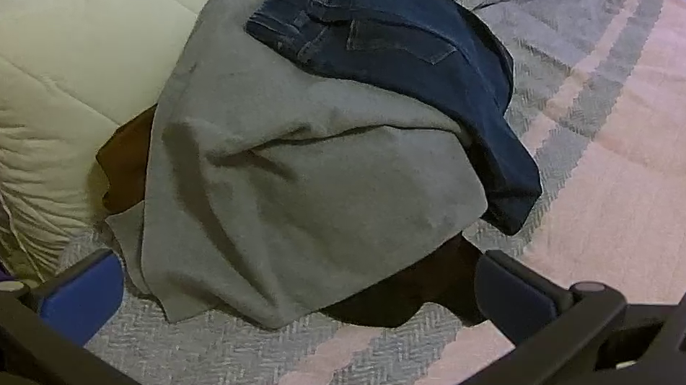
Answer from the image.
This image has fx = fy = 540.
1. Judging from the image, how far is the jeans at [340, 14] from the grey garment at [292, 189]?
About 233 millimeters.
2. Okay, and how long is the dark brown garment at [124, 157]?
About 105 millimeters.
